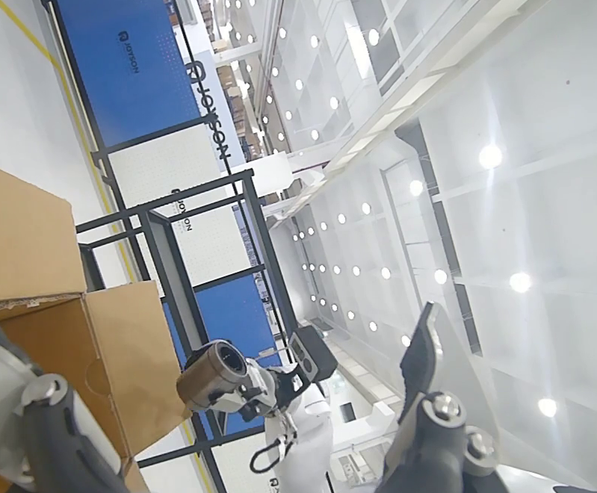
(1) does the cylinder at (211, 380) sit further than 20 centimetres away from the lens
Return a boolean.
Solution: true
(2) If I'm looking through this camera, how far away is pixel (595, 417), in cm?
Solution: 430.5
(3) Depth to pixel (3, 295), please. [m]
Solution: 0.259
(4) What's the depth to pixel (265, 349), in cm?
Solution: 319.6
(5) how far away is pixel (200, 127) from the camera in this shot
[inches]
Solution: 127.5
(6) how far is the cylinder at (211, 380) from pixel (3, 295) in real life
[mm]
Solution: 214
